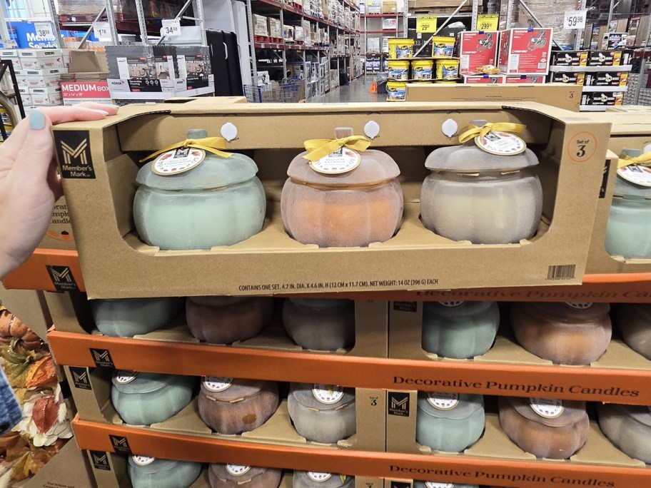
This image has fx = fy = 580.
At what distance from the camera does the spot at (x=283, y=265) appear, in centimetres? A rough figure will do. 49
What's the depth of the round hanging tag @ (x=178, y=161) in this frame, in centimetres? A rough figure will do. 53
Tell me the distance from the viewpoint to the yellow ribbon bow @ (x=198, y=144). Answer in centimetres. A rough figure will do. 55
